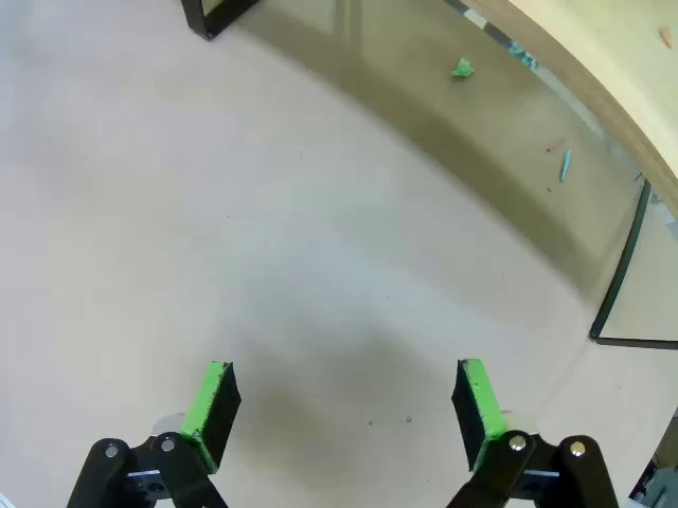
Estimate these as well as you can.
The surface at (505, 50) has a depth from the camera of 28.4 cm.
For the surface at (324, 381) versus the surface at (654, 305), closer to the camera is the surface at (324, 381).
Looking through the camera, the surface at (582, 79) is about 10.8 cm away.
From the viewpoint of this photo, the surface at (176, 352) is 23.0 cm away.
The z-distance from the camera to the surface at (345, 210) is 25.2 cm.
